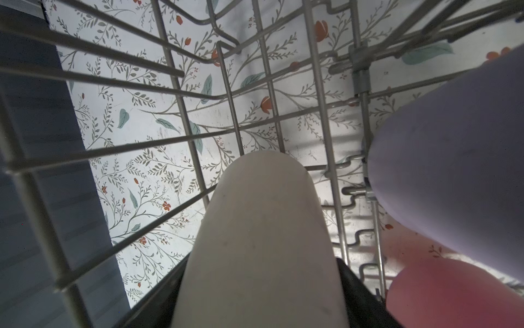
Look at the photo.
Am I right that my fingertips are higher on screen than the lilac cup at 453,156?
No
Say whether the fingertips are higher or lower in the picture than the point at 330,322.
Higher
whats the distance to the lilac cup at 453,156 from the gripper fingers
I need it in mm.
Around 87 mm
